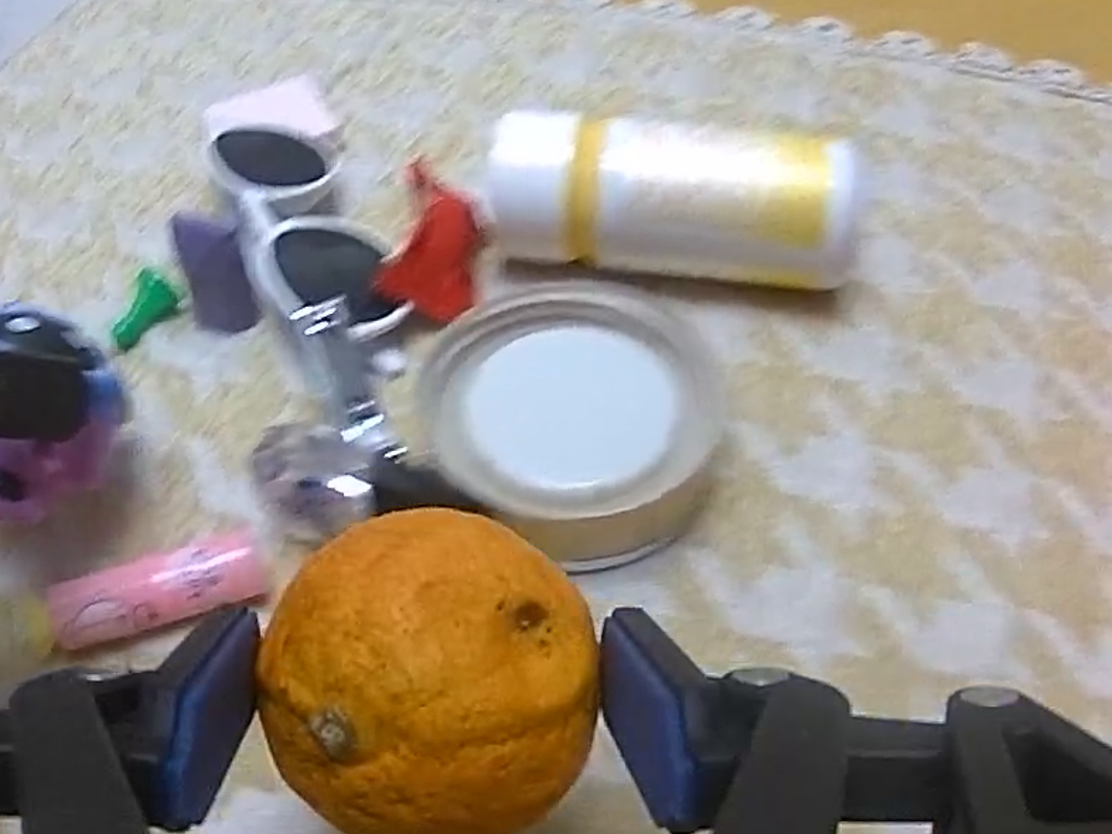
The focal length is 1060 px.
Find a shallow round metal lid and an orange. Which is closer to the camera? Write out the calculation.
Shallow round metal lid: at (570, 419), depth: about 25.7 cm
Orange: at (432, 677), depth: about 11.7 cm
Comparison: 11.7 < 25.7
Closer: orange
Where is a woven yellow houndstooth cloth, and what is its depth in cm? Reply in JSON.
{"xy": [952, 409], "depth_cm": 27.0}
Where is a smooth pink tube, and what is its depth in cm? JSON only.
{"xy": [159, 585], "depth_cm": 23.9}
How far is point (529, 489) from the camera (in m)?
0.24
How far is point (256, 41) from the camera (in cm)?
43.6
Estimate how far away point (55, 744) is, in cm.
8.2
